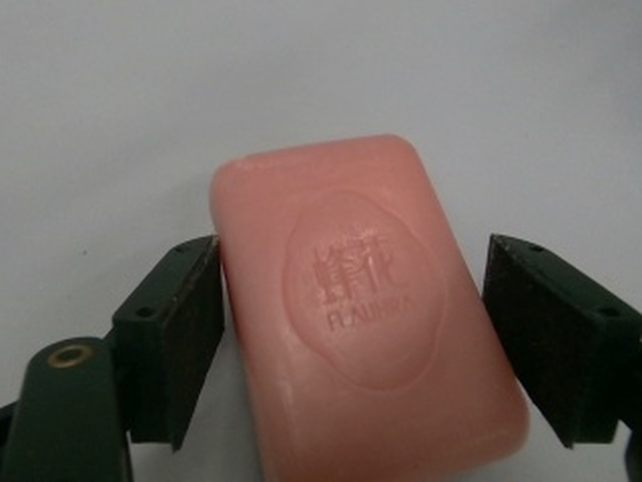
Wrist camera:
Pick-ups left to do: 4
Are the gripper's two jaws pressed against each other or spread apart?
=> Spread apart
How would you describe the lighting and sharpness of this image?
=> The lighting is dim and the image is slightly soft.
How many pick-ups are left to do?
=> 4 pick-ups
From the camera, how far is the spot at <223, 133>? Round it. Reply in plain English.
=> I'd estimate 14 centimetres.
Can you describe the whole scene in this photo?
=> A pink bar of soap with rounded corners and an embossed emblem sits between the two dark jaws of a gripper. The background is a plain, pale grey-white surface.
